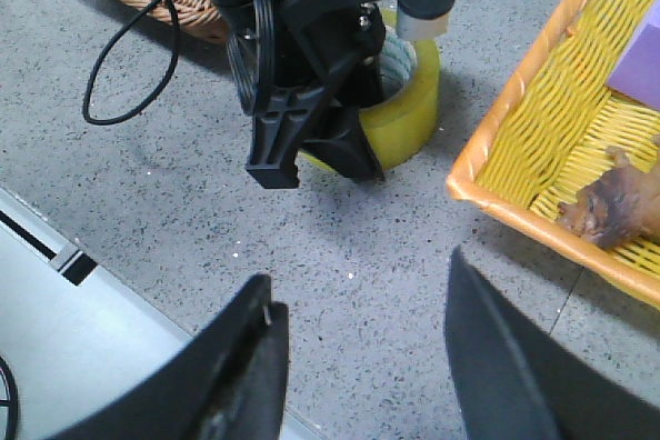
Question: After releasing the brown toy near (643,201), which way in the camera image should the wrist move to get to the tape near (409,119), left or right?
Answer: Left.

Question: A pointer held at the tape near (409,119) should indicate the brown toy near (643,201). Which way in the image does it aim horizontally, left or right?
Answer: Right.

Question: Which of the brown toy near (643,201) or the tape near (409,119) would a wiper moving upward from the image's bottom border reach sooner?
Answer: The brown toy.

